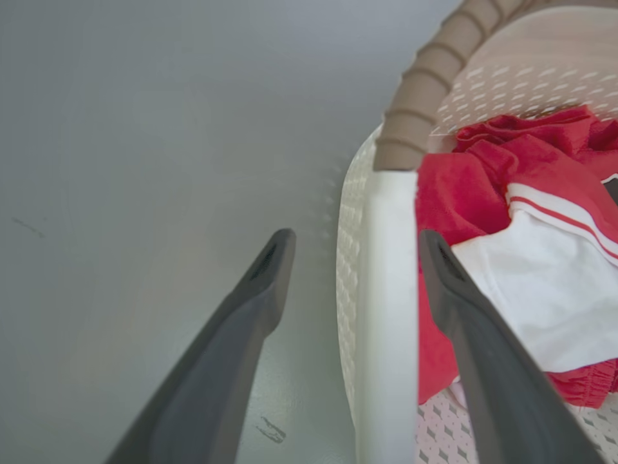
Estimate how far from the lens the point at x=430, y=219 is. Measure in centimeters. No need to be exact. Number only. 15
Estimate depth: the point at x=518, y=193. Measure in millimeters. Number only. 143
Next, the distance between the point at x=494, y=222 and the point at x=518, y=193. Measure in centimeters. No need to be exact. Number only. 2
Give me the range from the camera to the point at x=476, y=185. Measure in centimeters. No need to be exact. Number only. 15
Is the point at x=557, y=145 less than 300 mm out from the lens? yes
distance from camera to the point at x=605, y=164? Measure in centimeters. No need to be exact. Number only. 16
